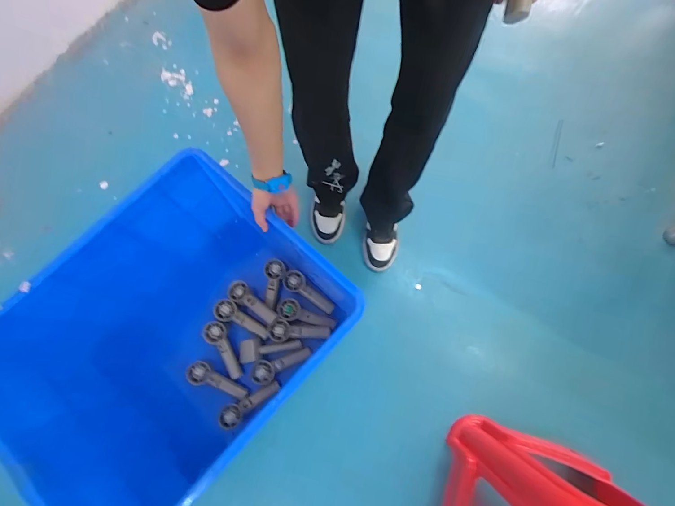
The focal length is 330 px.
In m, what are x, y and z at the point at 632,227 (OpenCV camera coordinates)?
(0.869, -0.075, 0.963)

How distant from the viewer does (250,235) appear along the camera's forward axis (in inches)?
38.44

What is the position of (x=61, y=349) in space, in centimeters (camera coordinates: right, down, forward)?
(-54.3, 18.9, 64.2)

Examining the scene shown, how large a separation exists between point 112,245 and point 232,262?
0.315m

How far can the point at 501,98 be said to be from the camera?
119.9cm

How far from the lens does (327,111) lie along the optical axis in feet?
1.994

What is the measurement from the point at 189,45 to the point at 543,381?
1.550 metres

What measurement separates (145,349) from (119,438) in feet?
0.613

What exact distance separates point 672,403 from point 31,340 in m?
1.577

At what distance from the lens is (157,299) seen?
806mm

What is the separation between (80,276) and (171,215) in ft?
0.746

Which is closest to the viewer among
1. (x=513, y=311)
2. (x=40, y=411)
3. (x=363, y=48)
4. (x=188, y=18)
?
(x=363, y=48)

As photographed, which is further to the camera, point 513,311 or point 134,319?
point 513,311

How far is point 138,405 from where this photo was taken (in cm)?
75.4

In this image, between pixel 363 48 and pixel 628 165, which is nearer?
pixel 363 48

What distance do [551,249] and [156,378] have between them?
3.850ft

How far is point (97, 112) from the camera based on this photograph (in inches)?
42.83

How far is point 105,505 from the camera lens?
63.8 cm

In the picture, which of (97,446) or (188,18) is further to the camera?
(188,18)

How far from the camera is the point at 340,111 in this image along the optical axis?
619mm

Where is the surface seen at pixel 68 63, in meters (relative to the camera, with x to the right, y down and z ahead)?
(-0.905, -0.639, 1.101)

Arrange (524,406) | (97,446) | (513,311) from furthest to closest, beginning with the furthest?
(513,311)
(524,406)
(97,446)

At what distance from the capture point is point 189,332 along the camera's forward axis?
2.867 feet
